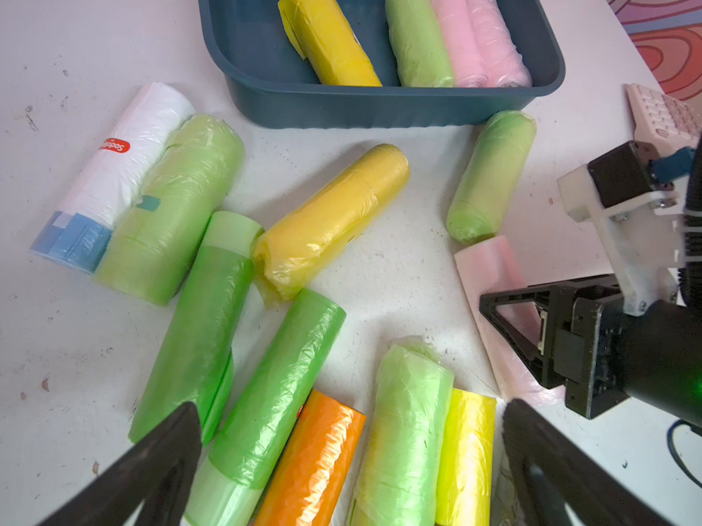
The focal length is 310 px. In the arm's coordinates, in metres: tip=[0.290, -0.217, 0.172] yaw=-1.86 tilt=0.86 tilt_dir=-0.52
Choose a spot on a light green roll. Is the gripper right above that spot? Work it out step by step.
Light green roll: at (479, 206)
Spot straight below the gripper: (302, 394)
Offset right in the image ≈ 0.152 m
Offset up in the image ≈ 0.144 m
Image right, in the arm's axes = (cos(yaw), sin(yaw)) = (cos(-1.86), sin(-1.86)) = (-0.285, -0.958)
Image up, in the arm's axes = (-sin(yaw), cos(yaw)) = (0.958, -0.285)
Move = offset right × image right + offset up × image up = 0.152 × (-0.285, -0.958) + 0.144 × (0.958, -0.285) = (0.095, -0.187) m
Target = tip + move = (0.290, -0.217) + (0.095, -0.187) = (0.385, -0.404) m
Length of the move = √(0.095² + (-0.187)²) = 0.210 m
Lined up (within 0.02 m)? 0.210 ≥ 0.02, so no
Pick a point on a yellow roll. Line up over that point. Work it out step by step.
Yellow roll: at (323, 40)
Spot straight below the gripper: (302, 394)
Offset right in the image ≈ 0.005 m
Offset up in the image ≈ 0.289 m
Image right, in the arm's axes = (cos(yaw), sin(yaw)) = (cos(-1.86), sin(-1.86)) = (-0.285, -0.958)
Image up, in the arm's axes = (-sin(yaw), cos(yaw)) = (0.958, -0.285)
Move = offset right × image right + offset up × image up = 0.005 × (-0.285, -0.958) + 0.289 × (0.958, -0.285) = (0.275, -0.087) m
Target = tip + move = (0.290, -0.217) + (0.275, -0.087) = (0.565, -0.304) m
Length of the move = √(0.275² + (-0.087)²) = 0.288 m
Lined up to begin with (within 0.02 m)? 0.288 ≥ 0.02, so no
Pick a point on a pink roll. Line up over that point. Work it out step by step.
Pink roll: at (507, 71)
Spot straight below the gripper: (302, 394)
Offset right in the image ≈ 0.208 m
Offset up in the image ≈ 0.303 m
Image right, in the arm's axes = (cos(yaw), sin(yaw)) = (cos(-1.86), sin(-1.86)) = (-0.285, -0.958)
Image up, in the arm's axes = (-sin(yaw), cos(yaw)) = (0.958, -0.285)
Move = offset right × image right + offset up × image up = 0.208 × (-0.285, -0.958) + 0.303 × (0.958, -0.285) = (0.231, -0.286) m
Target = tip + move = (0.290, -0.217) + (0.231, -0.286) = (0.521, -0.503) m
Length of the move = √(0.231² + (-0.286)²) = 0.368 m
Lined up to begin with (within 0.02 m)? 0.368 ≥ 0.02, so no
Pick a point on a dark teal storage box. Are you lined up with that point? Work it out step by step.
Dark teal storage box: at (280, 96)
Spot straight below the gripper: (302, 394)
Offset right in the image ≈ -0.030 m
Offset up in the image ≈ 0.202 m
Image right, in the arm's axes = (cos(yaw), sin(yaw)) = (cos(-1.86), sin(-1.86)) = (-0.285, -0.958)
Image up, in the arm's axes = (-sin(yaw), cos(yaw)) = (0.958, -0.285)
Move = offset right × image right + offset up × image up = -0.030 × (-0.285, -0.958) + 0.202 × (0.958, -0.285) = (0.202, -0.029) m
Target = tip + move = (0.290, -0.217) + (0.202, -0.029) = (0.492, -0.246) m
Length of the move = √(0.202² + (-0.029)²) = 0.204 m
Lined up (within 0.02 m)? 0.204 ≥ 0.02, so no
